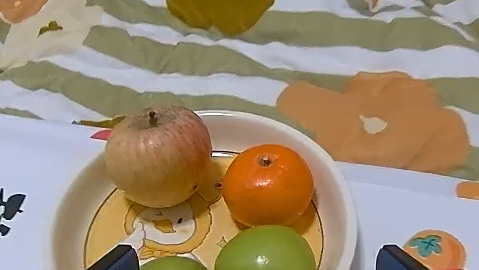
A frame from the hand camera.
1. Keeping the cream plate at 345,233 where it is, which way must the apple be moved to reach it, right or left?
right
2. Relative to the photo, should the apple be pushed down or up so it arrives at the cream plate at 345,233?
down
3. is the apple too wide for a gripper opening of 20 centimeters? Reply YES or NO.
NO
